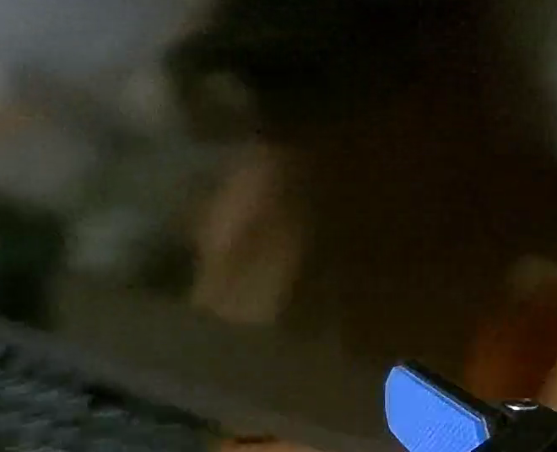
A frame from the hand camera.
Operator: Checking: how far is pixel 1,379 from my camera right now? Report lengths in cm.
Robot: About 37 cm from the camera.
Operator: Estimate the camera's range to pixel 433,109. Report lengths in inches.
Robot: About 13 in.
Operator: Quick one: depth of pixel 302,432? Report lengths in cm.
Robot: That's 40 cm.
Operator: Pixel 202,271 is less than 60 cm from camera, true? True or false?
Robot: True
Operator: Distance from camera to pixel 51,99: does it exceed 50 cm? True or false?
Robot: False
